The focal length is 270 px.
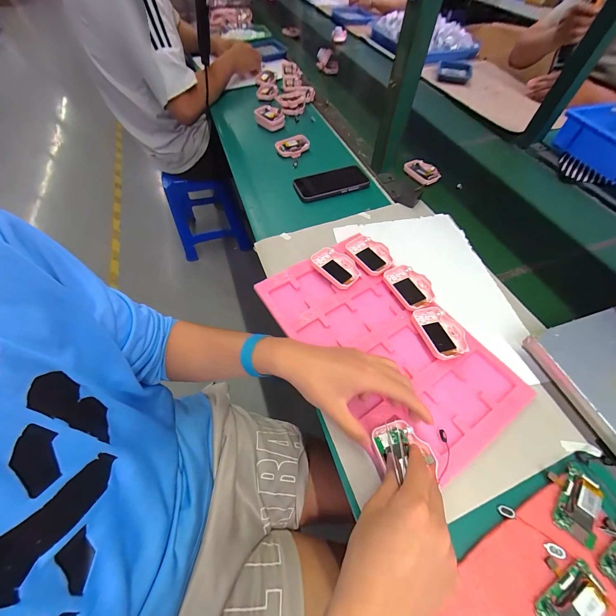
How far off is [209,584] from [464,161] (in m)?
0.953

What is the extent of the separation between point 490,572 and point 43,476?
1.347 ft

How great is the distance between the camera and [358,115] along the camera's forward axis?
33.83 inches

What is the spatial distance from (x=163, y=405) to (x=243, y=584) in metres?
0.273

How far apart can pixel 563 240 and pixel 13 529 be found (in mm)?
796

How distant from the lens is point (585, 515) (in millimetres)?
287

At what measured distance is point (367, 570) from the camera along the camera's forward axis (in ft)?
0.702

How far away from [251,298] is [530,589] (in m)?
1.504

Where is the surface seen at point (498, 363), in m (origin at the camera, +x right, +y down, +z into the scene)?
(0.272, 0.080, 0.384)

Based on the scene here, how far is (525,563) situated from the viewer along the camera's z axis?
27.2cm

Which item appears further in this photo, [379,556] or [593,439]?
[593,439]

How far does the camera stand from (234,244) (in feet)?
4.777

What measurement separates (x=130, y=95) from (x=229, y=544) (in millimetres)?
1163

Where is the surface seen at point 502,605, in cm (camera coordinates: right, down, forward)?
(18.5, 28.4, 25.7)

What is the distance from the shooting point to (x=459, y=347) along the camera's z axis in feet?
1.268

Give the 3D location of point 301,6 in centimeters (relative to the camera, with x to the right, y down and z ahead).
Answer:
(-3.6, -167.4, 149.7)

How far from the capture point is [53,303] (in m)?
0.229

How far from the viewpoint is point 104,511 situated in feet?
0.848

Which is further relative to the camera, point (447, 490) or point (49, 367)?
point (447, 490)

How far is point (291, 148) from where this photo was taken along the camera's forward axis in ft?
2.174

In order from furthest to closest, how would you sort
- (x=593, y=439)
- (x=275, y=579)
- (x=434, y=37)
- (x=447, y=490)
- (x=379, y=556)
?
1. (x=434, y=37)
2. (x=275, y=579)
3. (x=593, y=439)
4. (x=447, y=490)
5. (x=379, y=556)

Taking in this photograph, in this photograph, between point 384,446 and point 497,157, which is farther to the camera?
point 497,157

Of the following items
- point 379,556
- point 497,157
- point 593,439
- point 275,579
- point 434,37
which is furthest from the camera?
point 434,37
